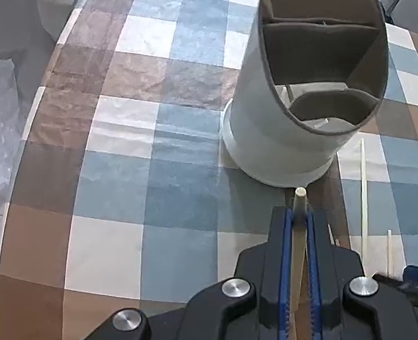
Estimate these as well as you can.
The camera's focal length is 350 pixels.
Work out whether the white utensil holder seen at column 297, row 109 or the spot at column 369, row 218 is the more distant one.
the spot at column 369, row 218

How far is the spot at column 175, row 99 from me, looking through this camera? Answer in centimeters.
35.7 cm

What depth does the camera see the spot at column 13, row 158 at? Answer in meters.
0.641 m

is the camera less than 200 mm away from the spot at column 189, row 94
no

